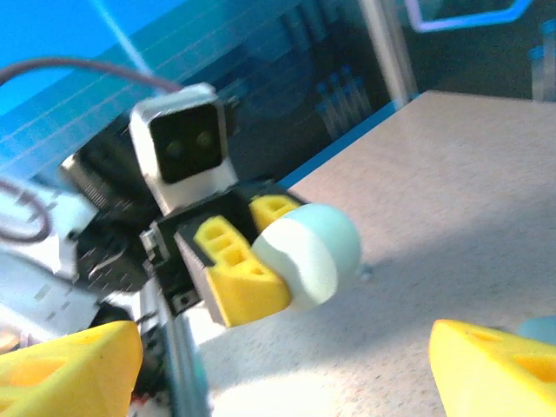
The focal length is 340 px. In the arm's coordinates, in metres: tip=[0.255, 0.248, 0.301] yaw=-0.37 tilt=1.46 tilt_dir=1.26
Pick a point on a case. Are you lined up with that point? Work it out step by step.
Case: pixel (307, 253)
Going straight down, the gripper lands: below the picture
Offset right in the picture: about 0.006 m
Offset up in the picture: about 0.046 m
Picture right, in the arm's axes = (cos(yaw), sin(yaw)) = (cos(-0.37), sin(-0.37)) = (0.932, -0.362)
Picture up, in the arm's axes = (-sin(yaw), cos(yaw)) = (0.362, 0.932)
Move = offset right * picture right + offset up * picture up = 0.006 * (0.932, -0.362) + 0.046 * (0.362, 0.932) = (0.022, 0.041) m
Goal = tip + move = (0.255, 0.248) + (0.022, 0.041) = (0.277, 0.289) m
Length of the move = sqrt(0.022^2 + 0.041^2) = 0.047 m
Lined up (within 0.02 m)? 0.047 >= 0.02, so no
